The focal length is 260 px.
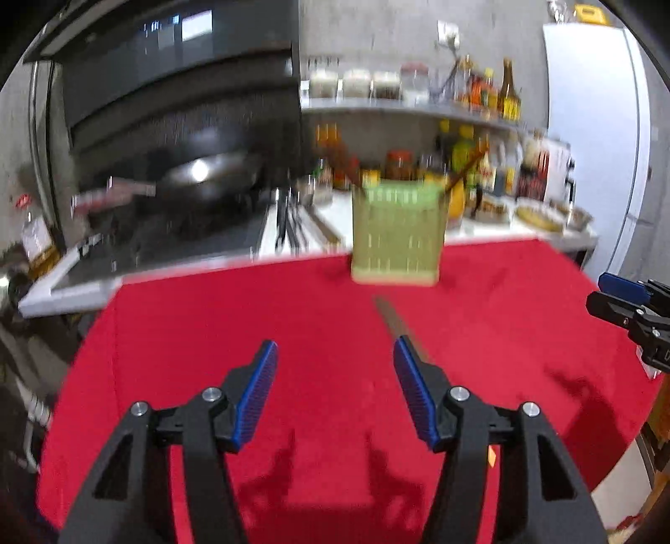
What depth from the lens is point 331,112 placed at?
0.678m

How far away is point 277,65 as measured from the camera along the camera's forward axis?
0.539 metres

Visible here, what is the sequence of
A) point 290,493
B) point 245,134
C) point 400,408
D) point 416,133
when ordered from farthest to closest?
point 416,133 > point 245,134 > point 400,408 > point 290,493

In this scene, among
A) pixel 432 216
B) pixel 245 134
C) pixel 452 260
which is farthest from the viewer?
pixel 245 134

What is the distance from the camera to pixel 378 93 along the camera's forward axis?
0.584m

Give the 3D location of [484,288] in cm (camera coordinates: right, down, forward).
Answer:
(24.0, 1.0, 36.3)

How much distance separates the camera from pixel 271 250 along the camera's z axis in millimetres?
492

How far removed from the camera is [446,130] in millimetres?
708

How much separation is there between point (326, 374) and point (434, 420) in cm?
20.4

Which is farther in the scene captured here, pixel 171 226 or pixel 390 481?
pixel 171 226

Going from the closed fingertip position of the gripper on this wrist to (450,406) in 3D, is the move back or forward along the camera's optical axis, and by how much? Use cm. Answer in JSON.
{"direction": "back", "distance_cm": 6.0}

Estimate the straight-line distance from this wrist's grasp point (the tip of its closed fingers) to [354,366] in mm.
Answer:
149

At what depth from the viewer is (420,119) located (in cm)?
71.0

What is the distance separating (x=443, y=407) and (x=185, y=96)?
90.3 cm

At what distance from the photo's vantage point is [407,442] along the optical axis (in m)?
0.192

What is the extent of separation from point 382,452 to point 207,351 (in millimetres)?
230

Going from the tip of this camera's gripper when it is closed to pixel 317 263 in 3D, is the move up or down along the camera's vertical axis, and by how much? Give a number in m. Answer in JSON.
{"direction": "up", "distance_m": 0.067}

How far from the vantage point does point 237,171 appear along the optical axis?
0.481 metres

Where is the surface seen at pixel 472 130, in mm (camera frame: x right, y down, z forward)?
(479, -525, 685)

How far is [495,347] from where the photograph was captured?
0.269 m

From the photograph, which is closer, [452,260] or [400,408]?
[400,408]

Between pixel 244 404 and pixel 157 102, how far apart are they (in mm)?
913

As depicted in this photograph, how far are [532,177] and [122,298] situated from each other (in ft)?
3.888

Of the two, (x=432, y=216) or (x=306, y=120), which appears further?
(x=306, y=120)

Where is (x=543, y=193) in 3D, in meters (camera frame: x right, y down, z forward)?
(0.736, -0.314, 0.646)

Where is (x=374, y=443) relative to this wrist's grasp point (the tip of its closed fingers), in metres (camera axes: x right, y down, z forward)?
(0.035, 0.108, 0.064)

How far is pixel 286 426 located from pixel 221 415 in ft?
0.562
